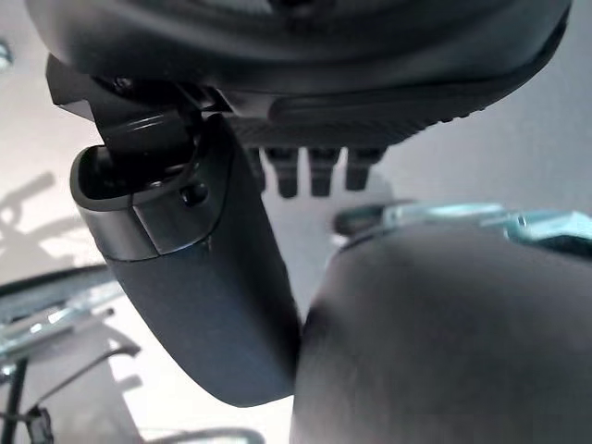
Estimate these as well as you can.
Q: When you look at this photo, can you tell me which of the two, the surface at (388, 314) or the surface at (519, 381), is positioned farther away from the camera that took it? Answer in a sentence.
A: The surface at (388, 314) is the more distant one.
Q: Hey, which is nearer the camera, the surface at (102, 189) or the surface at (209, 382)? Answer in a sentence.
A: The surface at (102, 189) sits closer.
Q: Distance from camera to the surface at (271, 281): does it exceed 10 cm? True or false?
A: false
Q: From where the camera is, is the surface at (217, 357) the more distant one compared to the surface at (43, 410)? True or false?
A: false
Q: If I drew a straight line from the surface at (217, 357) to the surface at (388, 314), how long would it be? Answer in a sentence.
A: It comes to 6.2 cm.
